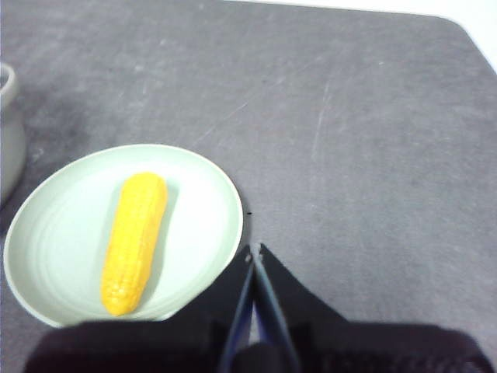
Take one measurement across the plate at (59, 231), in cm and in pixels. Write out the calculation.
Real span: about 19.7 cm
Endpoints: (5, 241), (242, 226)
Span in the image = sqrt((242 - 5)^2 + (241 - 226)^2) = 237 px
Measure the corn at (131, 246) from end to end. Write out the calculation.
Real span: about 12.8 cm
Endpoints: (115, 314), (149, 172)
Span in the image = sqrt((149 - 115)^2 + (314 - 172)^2) = 146 px
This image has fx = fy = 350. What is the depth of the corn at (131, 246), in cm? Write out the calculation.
Depth = focal length * real span / span in the image = 350 * 12.8 / 146 = 30.7 cm
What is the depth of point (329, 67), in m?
0.56
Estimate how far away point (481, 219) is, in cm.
36.7
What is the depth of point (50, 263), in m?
0.30
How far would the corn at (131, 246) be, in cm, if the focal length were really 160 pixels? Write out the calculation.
Depth = focal length * real span / span in the image = 160 * 12.8 / 146 = 14.0 cm
